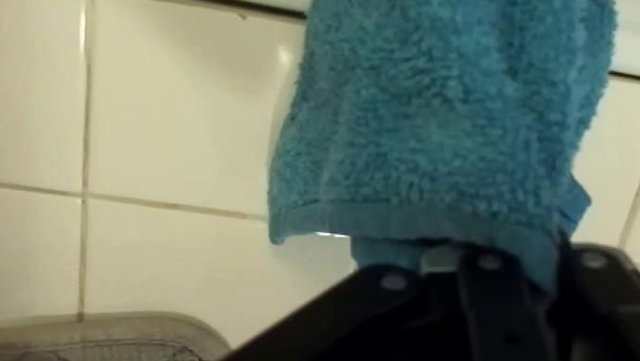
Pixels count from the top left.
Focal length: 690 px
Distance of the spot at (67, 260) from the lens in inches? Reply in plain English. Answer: Roughly 11.5in from the viewpoint.
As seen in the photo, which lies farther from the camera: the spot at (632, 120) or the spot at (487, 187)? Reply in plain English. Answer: The spot at (632, 120).
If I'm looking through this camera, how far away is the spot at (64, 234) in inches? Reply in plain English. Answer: Somewhere near 11.3in.
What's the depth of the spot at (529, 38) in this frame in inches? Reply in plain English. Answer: I'd say 5.3in.
